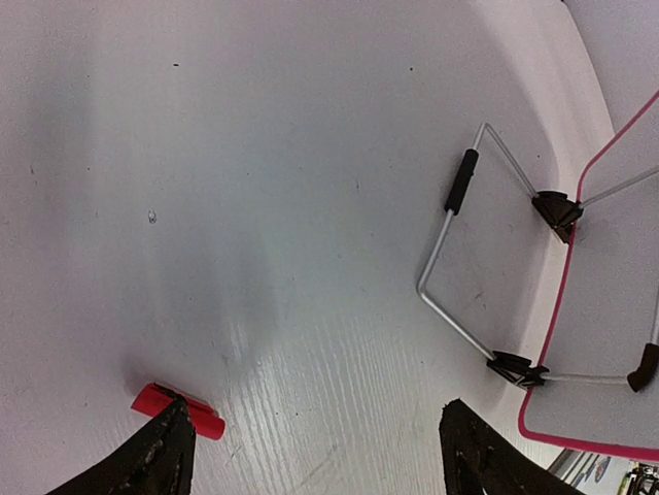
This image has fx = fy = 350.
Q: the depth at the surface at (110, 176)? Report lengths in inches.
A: 5.3 inches
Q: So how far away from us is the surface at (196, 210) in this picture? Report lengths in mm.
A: 152 millimeters
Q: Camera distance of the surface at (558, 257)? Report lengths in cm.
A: 30.2 centimeters
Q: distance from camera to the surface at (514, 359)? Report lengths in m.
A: 0.218 meters
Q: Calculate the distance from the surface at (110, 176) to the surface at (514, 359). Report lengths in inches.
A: 10.7 inches
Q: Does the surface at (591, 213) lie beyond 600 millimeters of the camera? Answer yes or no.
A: no
